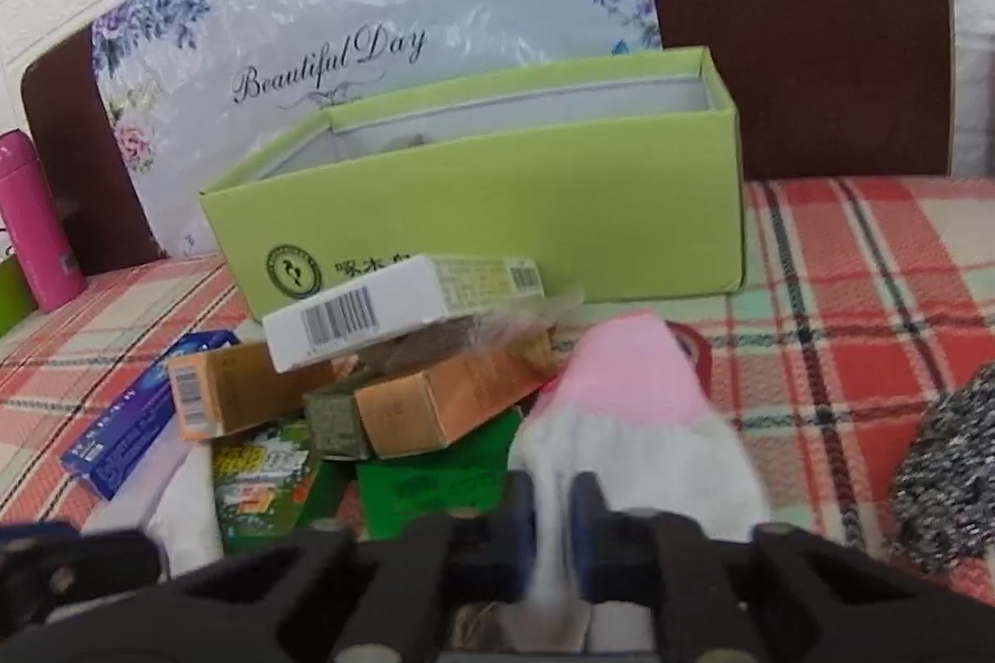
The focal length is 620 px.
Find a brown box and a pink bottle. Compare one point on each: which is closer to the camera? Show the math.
Brown box: pixel (423, 411), depth ≈ 17.9 cm
Pink bottle: pixel (52, 261), depth ≈ 48.2 cm
Compare the depths: 17.9 < 48.2
Answer: brown box
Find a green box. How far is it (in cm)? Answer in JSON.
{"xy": [593, 168], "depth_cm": 25.2}
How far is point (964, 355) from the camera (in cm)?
21.5
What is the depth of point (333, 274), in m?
0.309
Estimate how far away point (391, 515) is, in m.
0.181
